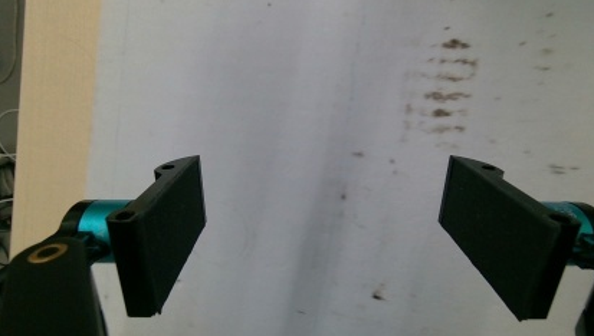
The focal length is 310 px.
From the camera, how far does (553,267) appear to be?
6.7 centimetres

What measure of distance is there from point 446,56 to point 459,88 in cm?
2.2

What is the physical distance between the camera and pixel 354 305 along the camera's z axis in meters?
0.23

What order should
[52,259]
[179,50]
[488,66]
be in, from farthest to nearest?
1. [179,50]
2. [488,66]
3. [52,259]

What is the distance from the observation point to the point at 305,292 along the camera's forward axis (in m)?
0.23

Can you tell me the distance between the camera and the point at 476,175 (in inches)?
3.51

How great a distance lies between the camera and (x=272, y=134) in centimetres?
22.8

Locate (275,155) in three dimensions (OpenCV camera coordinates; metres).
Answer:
(-0.016, -0.009, 0.228)

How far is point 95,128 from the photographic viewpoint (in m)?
0.25

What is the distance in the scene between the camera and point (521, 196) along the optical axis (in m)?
0.08

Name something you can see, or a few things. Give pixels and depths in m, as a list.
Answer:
- stained white sheet (292, 102): 0.223 m

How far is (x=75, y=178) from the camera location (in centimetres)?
28.0

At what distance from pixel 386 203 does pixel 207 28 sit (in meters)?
0.18

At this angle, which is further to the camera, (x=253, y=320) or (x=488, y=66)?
(x=253, y=320)

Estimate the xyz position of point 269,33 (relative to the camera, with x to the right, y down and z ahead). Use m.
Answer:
(-0.020, -0.096, 0.222)

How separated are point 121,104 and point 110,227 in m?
0.21

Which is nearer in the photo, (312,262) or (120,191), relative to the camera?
(312,262)

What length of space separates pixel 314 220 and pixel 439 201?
0.09m
